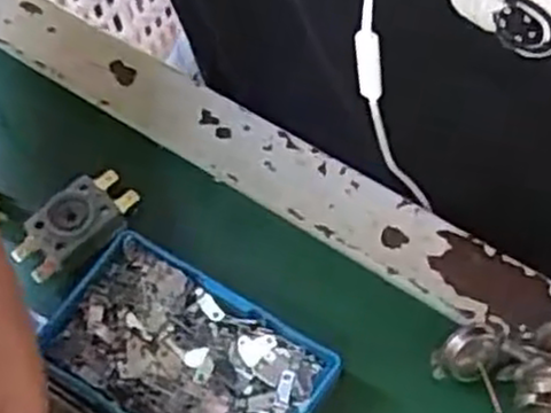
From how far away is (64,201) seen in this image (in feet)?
1.272

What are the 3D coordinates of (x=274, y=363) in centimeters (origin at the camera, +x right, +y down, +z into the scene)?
(0.0, 6.7, 35.5)

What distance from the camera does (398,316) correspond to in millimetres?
376

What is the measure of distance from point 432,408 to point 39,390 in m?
0.168

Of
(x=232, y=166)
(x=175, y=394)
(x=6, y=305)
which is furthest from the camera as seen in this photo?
(x=232, y=166)

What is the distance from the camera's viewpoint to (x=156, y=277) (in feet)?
1.218

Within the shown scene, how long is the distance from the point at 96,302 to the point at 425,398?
15.0 cm

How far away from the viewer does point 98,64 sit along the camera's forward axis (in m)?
0.438

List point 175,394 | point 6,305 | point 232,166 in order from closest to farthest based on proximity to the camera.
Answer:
point 6,305 → point 175,394 → point 232,166

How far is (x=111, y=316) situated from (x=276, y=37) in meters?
0.142

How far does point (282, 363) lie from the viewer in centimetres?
35.5

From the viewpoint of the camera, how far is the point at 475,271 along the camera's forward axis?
1.246 feet

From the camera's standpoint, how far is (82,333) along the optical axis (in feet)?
1.190

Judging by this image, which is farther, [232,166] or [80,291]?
[232,166]

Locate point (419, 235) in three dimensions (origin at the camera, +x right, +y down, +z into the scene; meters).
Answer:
(0.068, 0.014, 0.387)

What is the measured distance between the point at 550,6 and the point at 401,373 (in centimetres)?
17.4

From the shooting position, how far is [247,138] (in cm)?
41.5

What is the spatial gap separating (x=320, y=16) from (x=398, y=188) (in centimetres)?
9.7

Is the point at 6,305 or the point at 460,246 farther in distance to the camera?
the point at 460,246

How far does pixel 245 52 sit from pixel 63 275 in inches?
5.25

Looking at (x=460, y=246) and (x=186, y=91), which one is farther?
(x=186, y=91)

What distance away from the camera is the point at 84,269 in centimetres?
38.5

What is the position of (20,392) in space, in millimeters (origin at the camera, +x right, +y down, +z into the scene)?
(-84, 61, 278)
